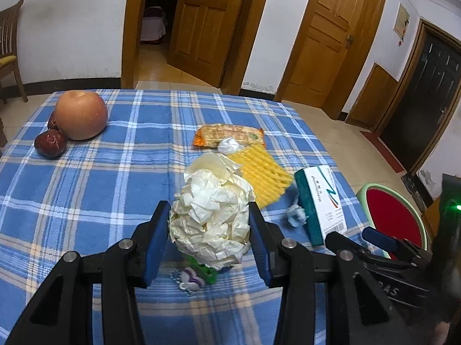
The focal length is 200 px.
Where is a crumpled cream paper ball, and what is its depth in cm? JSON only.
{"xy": [213, 216], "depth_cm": 9.5}
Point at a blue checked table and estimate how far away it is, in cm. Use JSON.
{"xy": [90, 200], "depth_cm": 17.3}
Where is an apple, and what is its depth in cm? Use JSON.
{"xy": [81, 115], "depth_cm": 20.0}
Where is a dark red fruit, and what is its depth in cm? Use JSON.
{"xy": [50, 142], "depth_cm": 18.3}
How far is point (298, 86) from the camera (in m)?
1.887
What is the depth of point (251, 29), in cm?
124.4
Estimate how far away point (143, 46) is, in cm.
266.7
